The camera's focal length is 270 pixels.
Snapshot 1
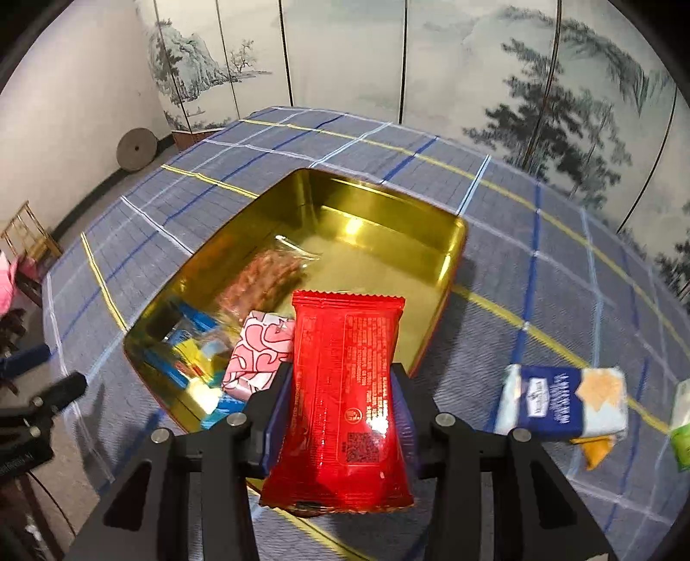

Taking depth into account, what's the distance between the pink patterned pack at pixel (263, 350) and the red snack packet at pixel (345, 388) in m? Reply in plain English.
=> The estimated distance from the red snack packet at pixel (345, 388) to the pink patterned pack at pixel (263, 350) is 0.047 metres.
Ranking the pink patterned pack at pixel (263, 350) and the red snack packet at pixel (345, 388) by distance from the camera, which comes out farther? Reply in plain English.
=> Of the two, the pink patterned pack at pixel (263, 350) and the red snack packet at pixel (345, 388), the farther is the pink patterned pack.
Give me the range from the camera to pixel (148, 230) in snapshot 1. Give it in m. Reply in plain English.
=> The estimated depth of pixel (148, 230) in snapshot 1 from the camera is 0.285 metres.
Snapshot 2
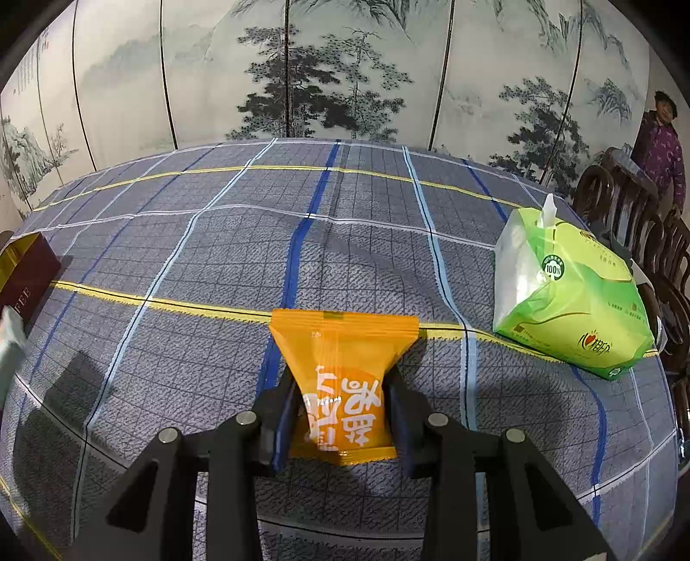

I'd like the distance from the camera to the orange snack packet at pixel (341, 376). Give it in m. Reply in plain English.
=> The photo places the orange snack packet at pixel (341, 376) at a depth of 0.093 metres.
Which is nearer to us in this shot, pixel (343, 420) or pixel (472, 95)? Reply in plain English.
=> Comparing pixel (343, 420) and pixel (472, 95), the smaller distance from the camera belongs to pixel (343, 420).
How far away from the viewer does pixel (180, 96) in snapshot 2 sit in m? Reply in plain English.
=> The z-distance from the camera to pixel (180, 96) in snapshot 2 is 0.613 metres.
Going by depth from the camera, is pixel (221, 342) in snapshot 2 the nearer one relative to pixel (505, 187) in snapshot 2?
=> Yes
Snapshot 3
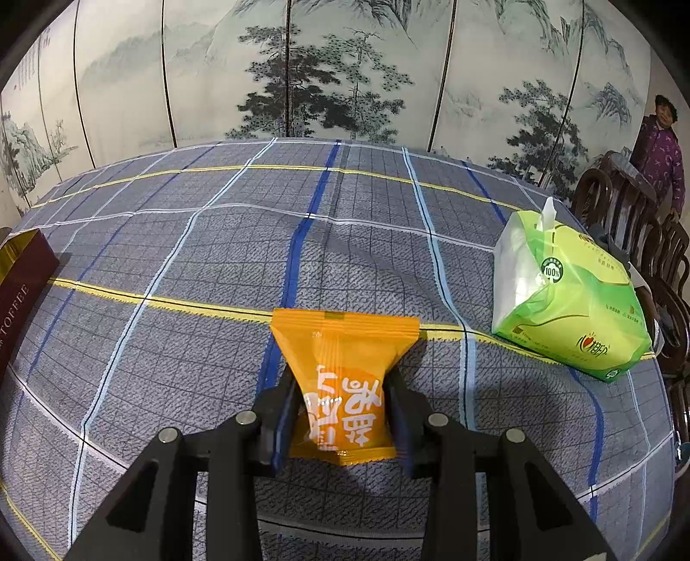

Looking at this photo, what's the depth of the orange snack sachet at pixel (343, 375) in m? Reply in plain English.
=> The orange snack sachet at pixel (343, 375) is at a depth of 0.093 metres.
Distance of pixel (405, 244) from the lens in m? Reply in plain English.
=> Looking through the camera, pixel (405, 244) is about 0.199 metres away.
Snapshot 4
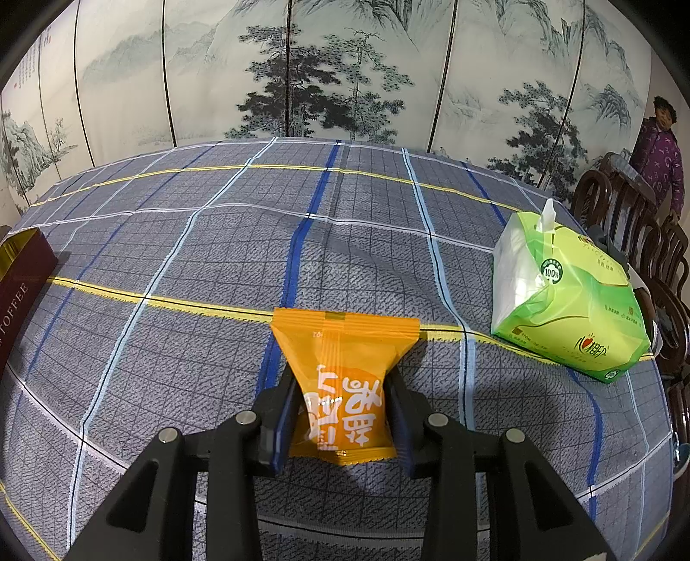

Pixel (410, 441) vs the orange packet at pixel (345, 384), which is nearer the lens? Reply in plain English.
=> In this photo, of pixel (410, 441) and the orange packet at pixel (345, 384), the one closer to the camera is pixel (410, 441).
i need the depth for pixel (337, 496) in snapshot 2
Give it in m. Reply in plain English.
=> The range from the camera to pixel (337, 496) in snapshot 2 is 0.088 metres.
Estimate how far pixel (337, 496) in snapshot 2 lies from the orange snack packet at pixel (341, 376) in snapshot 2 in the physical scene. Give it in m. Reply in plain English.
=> The orange snack packet at pixel (341, 376) in snapshot 2 and pixel (337, 496) in snapshot 2 sit about 0.054 metres from each other.
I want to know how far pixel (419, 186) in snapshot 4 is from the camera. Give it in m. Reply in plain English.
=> Relative to the camera, pixel (419, 186) in snapshot 4 sits at a depth of 0.278 metres.
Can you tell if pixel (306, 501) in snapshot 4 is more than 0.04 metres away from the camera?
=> Yes
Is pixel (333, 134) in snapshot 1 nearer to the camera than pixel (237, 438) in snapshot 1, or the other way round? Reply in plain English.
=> Depth-wise, of pixel (237, 438) in snapshot 1 and pixel (333, 134) in snapshot 1, the nearer is pixel (237, 438) in snapshot 1.
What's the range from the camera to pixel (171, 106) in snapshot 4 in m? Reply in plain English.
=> The camera sees pixel (171, 106) in snapshot 4 at a depth of 0.639 metres.
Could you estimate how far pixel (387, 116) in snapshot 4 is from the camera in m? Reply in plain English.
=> Pixel (387, 116) in snapshot 4 is at a depth of 0.705 metres.
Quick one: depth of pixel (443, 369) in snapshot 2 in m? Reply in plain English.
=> Pixel (443, 369) in snapshot 2 appears at a camera distance of 0.127 metres.
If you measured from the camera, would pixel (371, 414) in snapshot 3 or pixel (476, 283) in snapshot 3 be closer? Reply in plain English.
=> Comparing how far pixel (371, 414) in snapshot 3 and pixel (476, 283) in snapshot 3 are from the camera, the nearer is pixel (371, 414) in snapshot 3.
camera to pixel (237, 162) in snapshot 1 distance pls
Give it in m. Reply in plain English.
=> Pixel (237, 162) in snapshot 1 sits 0.367 metres from the camera.
